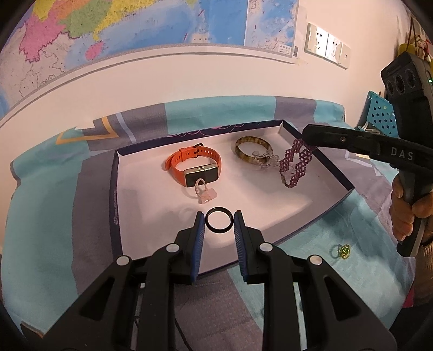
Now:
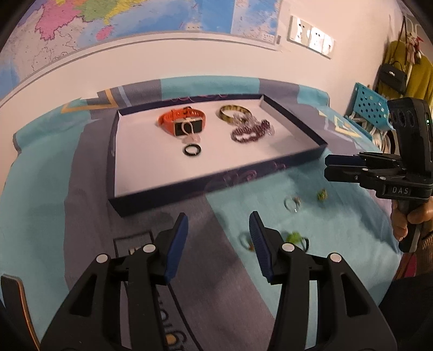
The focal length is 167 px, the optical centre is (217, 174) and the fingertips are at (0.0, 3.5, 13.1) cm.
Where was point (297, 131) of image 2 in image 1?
[322, 170]
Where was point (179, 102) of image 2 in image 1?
[189, 137]
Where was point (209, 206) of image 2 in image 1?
[232, 283]
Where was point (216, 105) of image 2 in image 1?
[231, 138]
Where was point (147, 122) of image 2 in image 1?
[152, 163]
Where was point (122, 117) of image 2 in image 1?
[122, 158]
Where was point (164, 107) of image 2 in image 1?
[171, 144]
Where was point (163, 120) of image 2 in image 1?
[171, 164]
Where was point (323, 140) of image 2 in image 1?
[350, 183]
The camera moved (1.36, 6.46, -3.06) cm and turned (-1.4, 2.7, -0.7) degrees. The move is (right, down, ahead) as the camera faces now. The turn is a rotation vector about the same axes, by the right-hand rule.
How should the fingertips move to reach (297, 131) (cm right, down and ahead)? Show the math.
Same point in image 1: (322, 170)
Lens distortion: too large to triangulate
Depth ~ 27.3 cm
Right of the camera ~ 14.5 cm
Down from the camera ~ -7.9 cm
From the fingertips = (right, down, depth) - fingertips = (14.5, -7.9, 27.3) - (0.0, 3.5, 13.1) = (14.5, -11.4, 14.2) cm
Would closing now pinch that exact spot? no
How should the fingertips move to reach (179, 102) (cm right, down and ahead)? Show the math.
Same point in image 1: (189, 137)
Lens distortion: too large to triangulate
Depth ~ 26.8 cm
Right of the camera ~ -6.7 cm
Down from the camera ~ -12.6 cm
From the fingertips = (right, down, depth) - fingertips = (-6.7, -12.6, 26.8) - (0.0, 3.5, 13.1) = (-6.7, -16.1, 13.7) cm
Would closing now pinch that exact spot? no
